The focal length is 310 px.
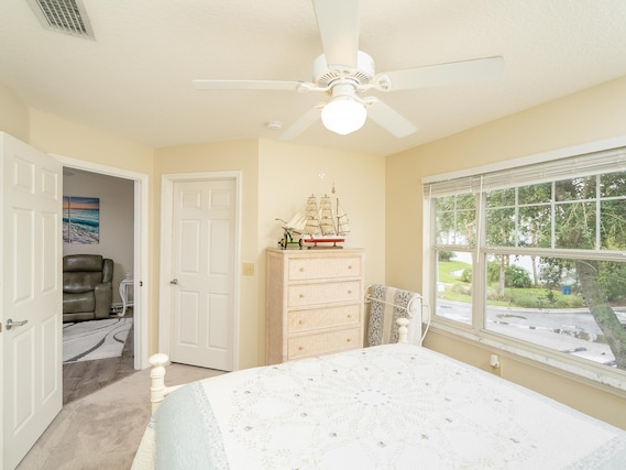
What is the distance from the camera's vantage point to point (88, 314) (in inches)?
195

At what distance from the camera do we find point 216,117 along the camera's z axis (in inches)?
96.1

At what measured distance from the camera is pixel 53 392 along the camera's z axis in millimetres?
2385

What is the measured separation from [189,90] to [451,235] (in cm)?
241

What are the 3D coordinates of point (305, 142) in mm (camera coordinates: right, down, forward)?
(-69, -905, 3046)

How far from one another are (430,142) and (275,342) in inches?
91.0

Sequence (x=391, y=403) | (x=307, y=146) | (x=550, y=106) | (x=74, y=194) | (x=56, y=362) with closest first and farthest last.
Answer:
(x=391, y=403) → (x=550, y=106) → (x=56, y=362) → (x=307, y=146) → (x=74, y=194)

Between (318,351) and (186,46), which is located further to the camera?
(318,351)

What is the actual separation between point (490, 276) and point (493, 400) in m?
1.51

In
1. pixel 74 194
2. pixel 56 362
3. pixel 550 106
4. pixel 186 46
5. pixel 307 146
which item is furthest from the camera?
pixel 74 194

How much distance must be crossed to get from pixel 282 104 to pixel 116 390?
2848 millimetres

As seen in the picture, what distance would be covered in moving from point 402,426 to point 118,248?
5.93 metres

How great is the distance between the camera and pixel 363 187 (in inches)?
134

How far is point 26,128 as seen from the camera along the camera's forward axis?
2.35 m

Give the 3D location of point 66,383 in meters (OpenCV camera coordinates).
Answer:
(-2.26, 1.37, 2.98)

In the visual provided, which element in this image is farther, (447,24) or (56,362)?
(56,362)

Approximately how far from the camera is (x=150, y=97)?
2.11 metres

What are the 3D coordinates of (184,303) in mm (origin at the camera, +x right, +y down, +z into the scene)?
(-1364, 728, 3381)

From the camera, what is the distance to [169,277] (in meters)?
3.39

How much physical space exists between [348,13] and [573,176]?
73.9 inches

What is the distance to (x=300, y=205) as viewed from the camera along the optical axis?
123 inches

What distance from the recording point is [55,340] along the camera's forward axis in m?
2.40
